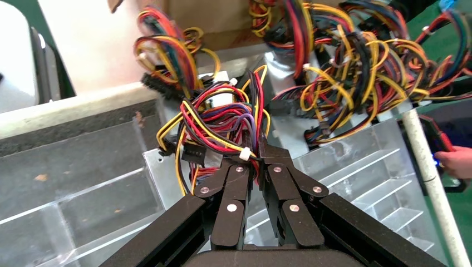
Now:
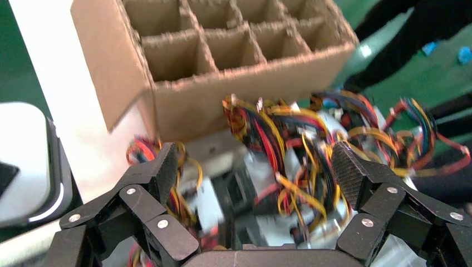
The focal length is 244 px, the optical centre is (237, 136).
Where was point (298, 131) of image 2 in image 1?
[326, 30]
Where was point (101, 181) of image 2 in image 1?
[99, 81]
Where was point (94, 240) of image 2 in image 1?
on the gripper
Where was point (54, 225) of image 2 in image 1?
[55, 104]
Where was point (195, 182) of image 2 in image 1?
[211, 71]
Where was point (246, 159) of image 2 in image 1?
[267, 56]
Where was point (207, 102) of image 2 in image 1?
out of view
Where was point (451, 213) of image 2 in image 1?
on the gripper
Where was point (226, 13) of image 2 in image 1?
out of view
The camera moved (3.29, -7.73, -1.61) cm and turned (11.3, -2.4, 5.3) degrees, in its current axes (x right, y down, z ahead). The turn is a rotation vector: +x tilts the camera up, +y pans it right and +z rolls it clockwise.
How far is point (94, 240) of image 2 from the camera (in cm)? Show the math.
Same point in image 1: it moves with the camera, so can't triangulate
Depth by eye ≈ 8.7 cm
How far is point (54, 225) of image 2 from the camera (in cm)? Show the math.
Same point in image 1: (55, 104)
Lens distortion: small
Corrected for the turn = (55, 104) rotated by (-11.3, 2.4, -5.3) degrees = (70, 168)
Shift in y = 168 − 225 = -57 px
Pixels from centre = 168 − 136 = 32 px
Depth = (focal length × move down − pixels from centre × move ahead) ÷ shift = (244 × (-7.73) − 32 × (-1.61)) ÷ (-57) = (-1886.12 − (-51.52)) ÷ (-57) = -1834.6 ÷ (-57) = 32.2 cm
